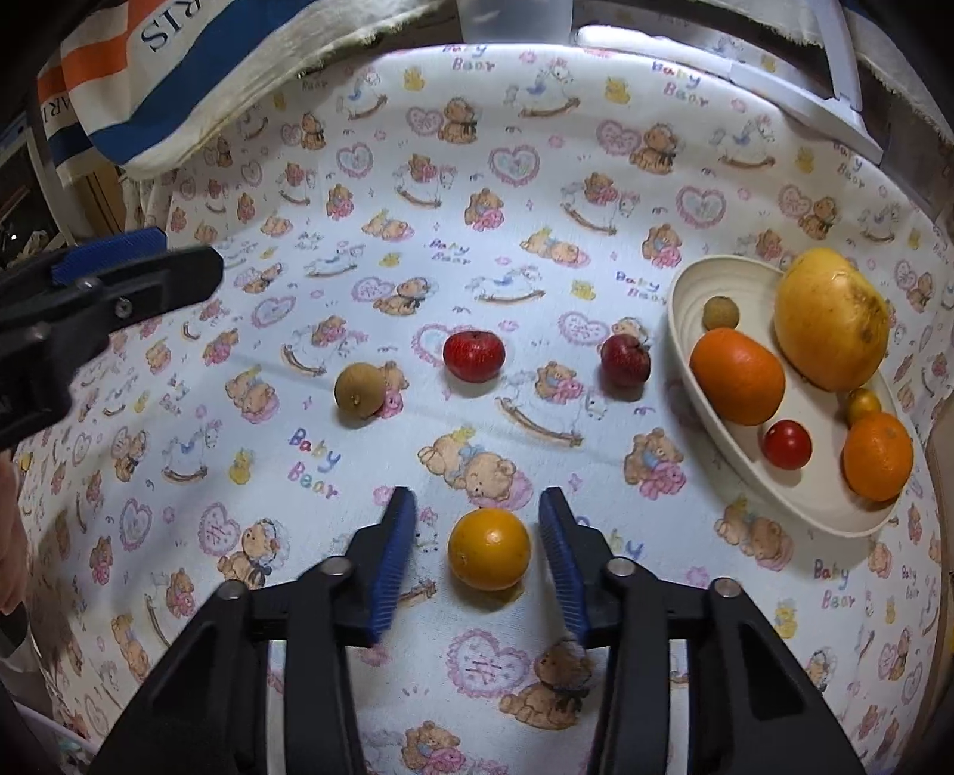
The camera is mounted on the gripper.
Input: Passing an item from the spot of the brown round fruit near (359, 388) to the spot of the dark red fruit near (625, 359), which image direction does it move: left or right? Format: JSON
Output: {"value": "right"}
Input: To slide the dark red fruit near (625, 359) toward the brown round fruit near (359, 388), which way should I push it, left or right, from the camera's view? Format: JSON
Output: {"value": "left"}
